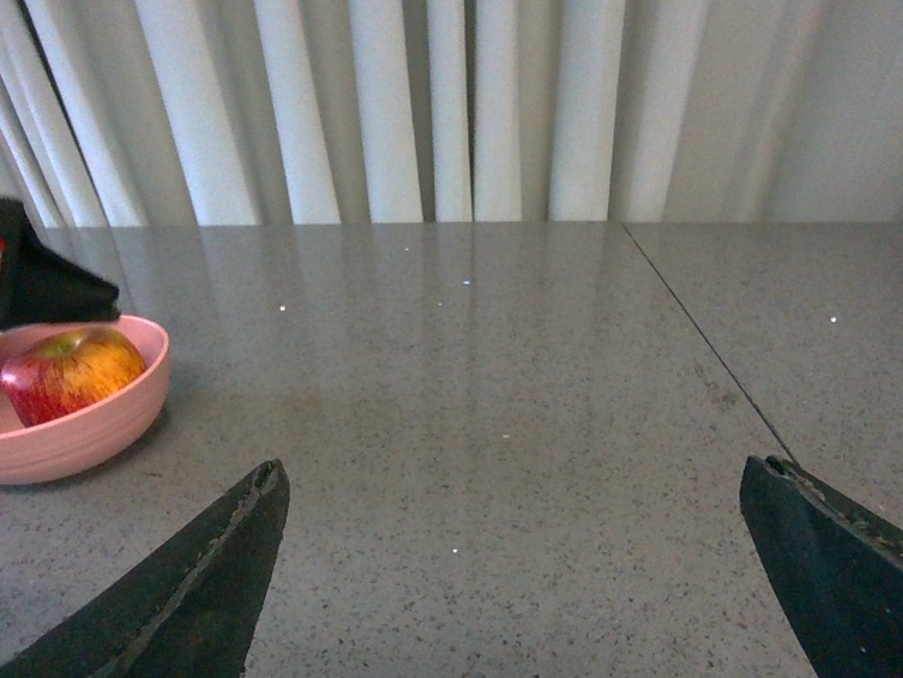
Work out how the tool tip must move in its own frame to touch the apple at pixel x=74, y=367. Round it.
9in left; 4in down; 7in forward
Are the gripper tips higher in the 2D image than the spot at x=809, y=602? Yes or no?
yes
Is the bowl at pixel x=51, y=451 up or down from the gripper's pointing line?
down
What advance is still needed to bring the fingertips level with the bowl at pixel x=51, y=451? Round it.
6in
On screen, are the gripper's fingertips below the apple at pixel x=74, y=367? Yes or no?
yes
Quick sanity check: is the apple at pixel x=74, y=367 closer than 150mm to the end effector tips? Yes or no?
no
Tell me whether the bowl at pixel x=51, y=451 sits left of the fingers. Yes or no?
yes
